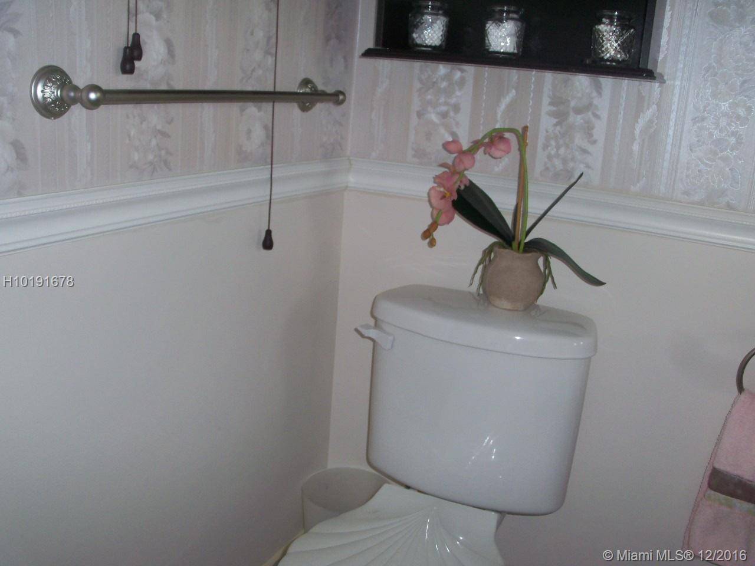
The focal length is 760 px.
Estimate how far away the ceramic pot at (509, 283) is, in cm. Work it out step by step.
Opposite edges: (481, 280), (545, 280)
Real size: about 12.4 cm
Size in the image = 545 - 481 = 64 px
Depth = focal length * real size / size in the image = 760 * 12.4 / 64 = 147.2 cm
